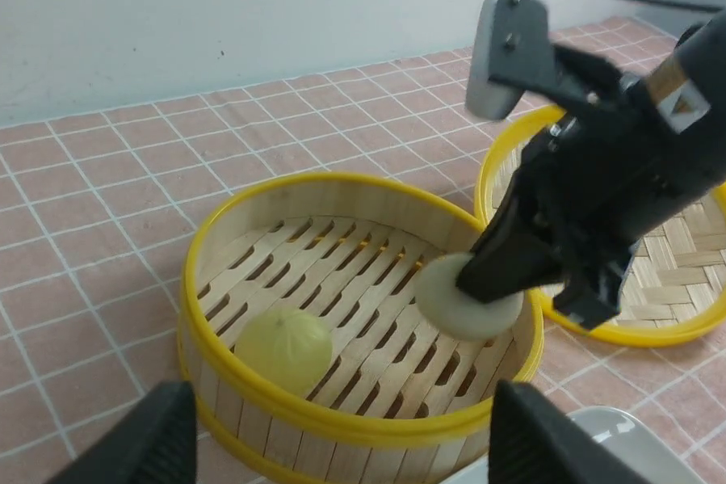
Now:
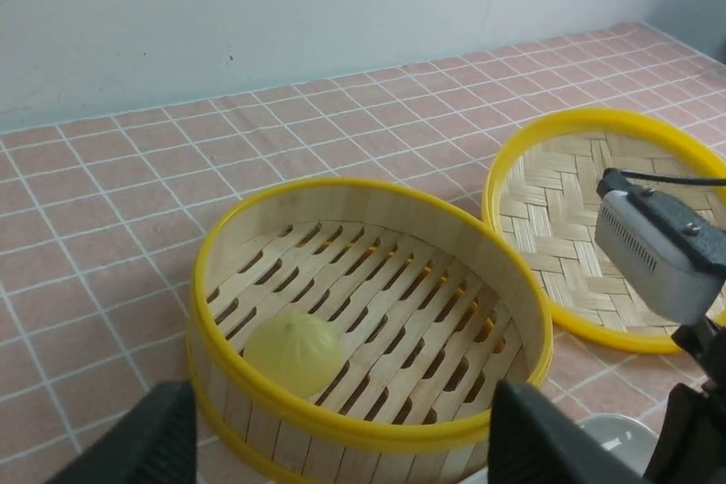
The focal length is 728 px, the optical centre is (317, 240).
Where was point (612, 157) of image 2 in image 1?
hidden
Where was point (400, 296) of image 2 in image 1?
[392, 291]
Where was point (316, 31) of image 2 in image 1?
[307, 25]
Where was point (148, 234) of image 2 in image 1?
[139, 231]
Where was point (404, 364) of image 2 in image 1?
[395, 359]
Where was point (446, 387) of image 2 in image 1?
[437, 381]
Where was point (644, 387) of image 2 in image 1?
[634, 379]
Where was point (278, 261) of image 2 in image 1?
[269, 256]
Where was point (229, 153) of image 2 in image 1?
[220, 149]
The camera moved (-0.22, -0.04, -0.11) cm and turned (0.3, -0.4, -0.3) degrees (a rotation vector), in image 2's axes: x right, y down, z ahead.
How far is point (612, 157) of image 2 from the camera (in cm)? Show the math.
In image 1: hidden, so can't triangulate
Depth by eye ≈ 61.8 cm
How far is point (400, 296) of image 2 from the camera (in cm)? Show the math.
In image 1: (392, 291)
Lens distortion: small
Corrected for the turn = (392, 291) rotated by (-0.3, 0.4, 0.3) degrees = (397, 295)
Parallax in x = 397 - 400 = -3 px, too small to triangulate
Depth by eye ≈ 47.1 cm
